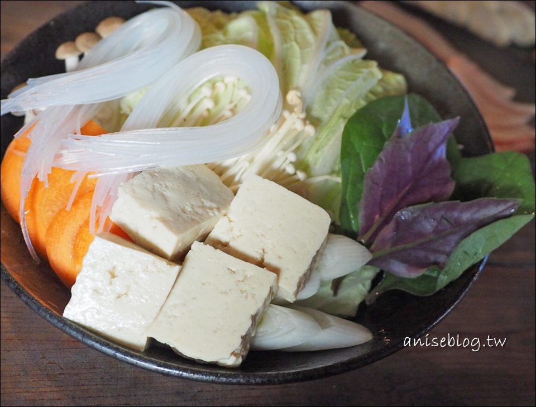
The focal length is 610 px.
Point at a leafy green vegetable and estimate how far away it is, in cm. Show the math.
Position in the image: (432, 233)
Edges: (368, 262), (517, 200)
Apparent size = √((517 - 368)² + (262 - 200)²) = 161 px
Actual size ≈ 6.9 cm
Depth = focal length × actual size / apparent size = 610 × 6.9 / 161 = 26.1 cm
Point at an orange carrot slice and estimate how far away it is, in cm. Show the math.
Position in the image: (72, 239)
Edges: (58, 276), (91, 191)
Apparent size = √((91 - 58)² + (276 - 191)²) = 91 px
Actual size ≈ 3.6 cm
Depth = focal length × actual size / apparent size = 610 × 3.6 / 91 = 24.1 cm
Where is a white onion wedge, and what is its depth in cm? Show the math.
Position in the image: (331, 333)
Edges: (282, 348), (371, 334)
Apparent size = √((371 - 282)² + (348 - 334)²) = 90 px
Actual size ≈ 3.6 cm
Depth = focal length × actual size / apparent size = 610 × 3.6 / 90 = 24.4 cm
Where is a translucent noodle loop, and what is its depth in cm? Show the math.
Position in the image: (97, 85)
Edges: (19, 207), (182, 11)
Apparent size = √((182 - 19)² + (207 - 11)²) = 255 px
Actual size ≈ 11.1 cm
Depth = focal length × actual size / apparent size = 610 × 11.1 / 255 = 26.6 cm
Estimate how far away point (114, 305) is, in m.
0.223
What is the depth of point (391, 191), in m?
0.268
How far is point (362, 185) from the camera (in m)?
0.268
